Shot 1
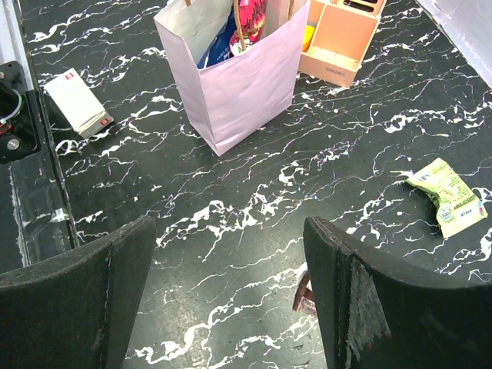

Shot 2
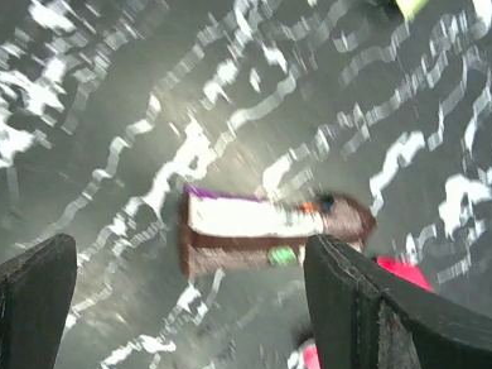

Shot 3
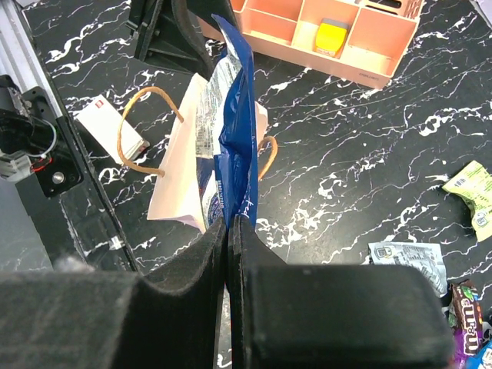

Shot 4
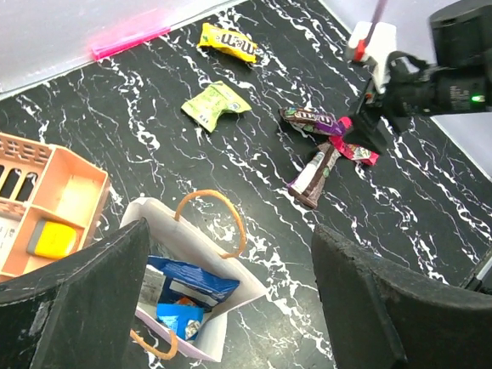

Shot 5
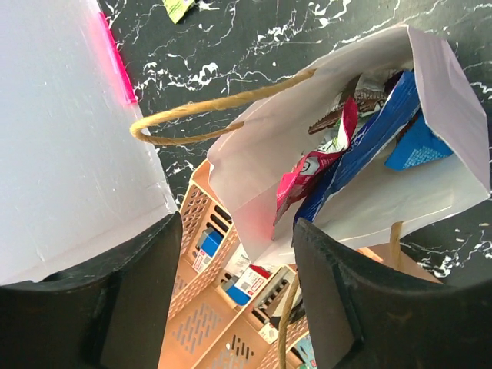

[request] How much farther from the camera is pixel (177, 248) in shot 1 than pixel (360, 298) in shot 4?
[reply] 13.3 inches
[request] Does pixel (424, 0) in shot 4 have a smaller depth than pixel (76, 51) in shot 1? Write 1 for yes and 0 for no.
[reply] 0
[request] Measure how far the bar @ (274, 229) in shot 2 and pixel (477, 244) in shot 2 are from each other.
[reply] 6.1 inches
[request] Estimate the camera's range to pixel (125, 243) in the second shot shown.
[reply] 12.7 inches
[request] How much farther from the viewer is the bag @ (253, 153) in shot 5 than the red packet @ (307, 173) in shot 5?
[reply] 2.2 inches
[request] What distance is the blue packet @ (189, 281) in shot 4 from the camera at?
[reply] 12.6 inches
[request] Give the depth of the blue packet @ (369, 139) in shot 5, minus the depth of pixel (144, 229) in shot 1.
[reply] 1.8 inches
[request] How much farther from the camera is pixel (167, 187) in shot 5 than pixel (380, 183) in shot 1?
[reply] 5.5 inches
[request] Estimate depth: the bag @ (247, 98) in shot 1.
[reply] 14.7 inches
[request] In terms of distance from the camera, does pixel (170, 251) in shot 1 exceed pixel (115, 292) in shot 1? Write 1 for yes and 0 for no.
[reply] 1
